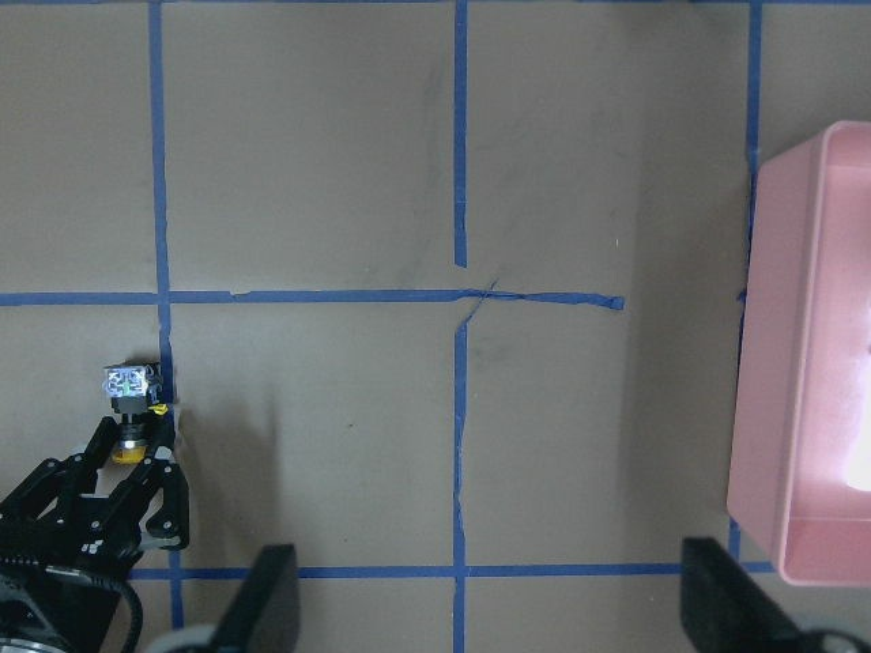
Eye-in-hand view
**Question:** gripper pushed 70 centimetres where it points... still short of the button at pixel (128, 408)? True or false?
**Answer:** False.

**Question:** Left or right: where is the button at pixel (128, 408) relative to the jaws? Use a full sentence.
**Answer:** The button at pixel (128, 408) lies to the gripper's left.

